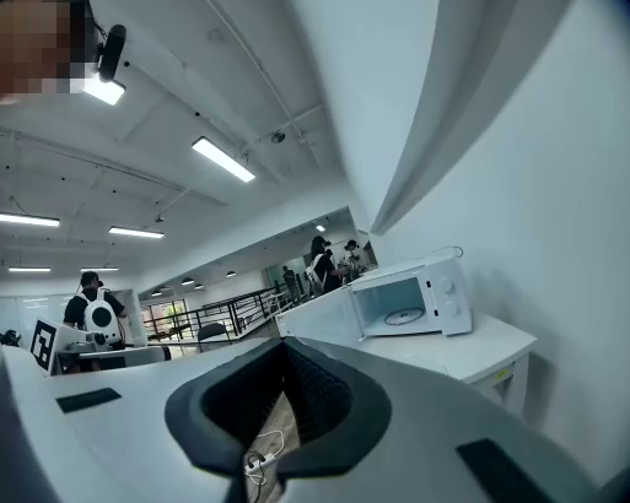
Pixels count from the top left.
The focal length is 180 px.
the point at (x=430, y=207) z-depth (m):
1.1
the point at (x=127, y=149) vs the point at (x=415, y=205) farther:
point at (x=127, y=149)
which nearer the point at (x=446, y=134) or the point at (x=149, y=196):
point at (x=446, y=134)
